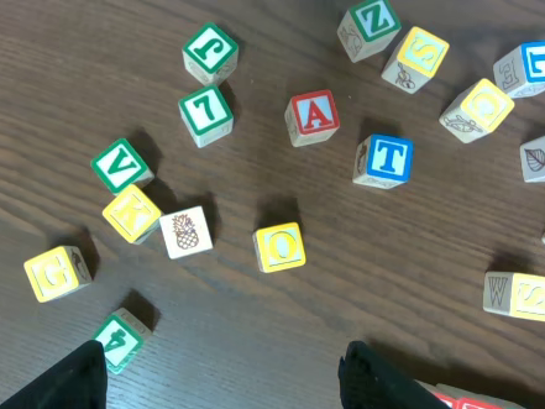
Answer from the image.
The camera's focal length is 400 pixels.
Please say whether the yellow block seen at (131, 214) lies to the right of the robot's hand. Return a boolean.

False

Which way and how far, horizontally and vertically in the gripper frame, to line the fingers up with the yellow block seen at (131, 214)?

6.0 centimeters to the left / 4.3 centimeters down

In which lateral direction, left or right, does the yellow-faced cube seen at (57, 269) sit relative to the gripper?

Left

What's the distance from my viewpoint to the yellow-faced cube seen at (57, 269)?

About 27.1 centimeters

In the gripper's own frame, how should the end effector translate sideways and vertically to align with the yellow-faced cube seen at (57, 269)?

11.0 centimeters to the left / 7.6 centimeters down

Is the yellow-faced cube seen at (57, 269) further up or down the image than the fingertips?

Up

